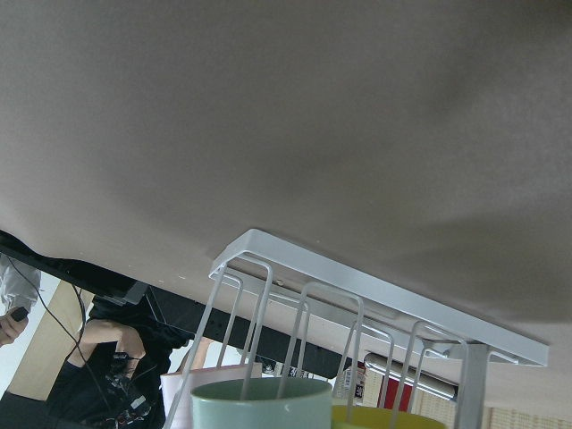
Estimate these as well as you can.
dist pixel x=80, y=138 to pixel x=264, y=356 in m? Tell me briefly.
Best guess: 0.585 meters.
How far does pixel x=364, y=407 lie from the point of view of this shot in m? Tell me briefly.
I'd say 0.275 meters.
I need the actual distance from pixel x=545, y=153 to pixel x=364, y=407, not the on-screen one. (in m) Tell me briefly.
0.219 meters or so.
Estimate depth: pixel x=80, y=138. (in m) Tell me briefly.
0.192 meters or so.
